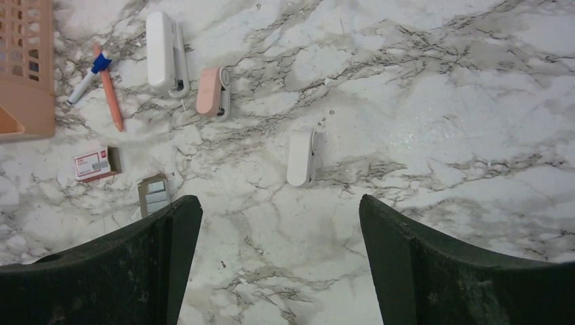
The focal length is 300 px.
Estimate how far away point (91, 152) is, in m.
0.41
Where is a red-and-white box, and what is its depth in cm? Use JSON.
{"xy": [96, 164], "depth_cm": 41.2}
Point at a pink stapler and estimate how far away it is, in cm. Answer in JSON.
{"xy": [214, 98], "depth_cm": 34.1}
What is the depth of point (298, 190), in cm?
34.8
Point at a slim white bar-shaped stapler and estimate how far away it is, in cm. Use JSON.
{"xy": [304, 137], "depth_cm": 31.6}
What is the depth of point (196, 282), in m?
0.38
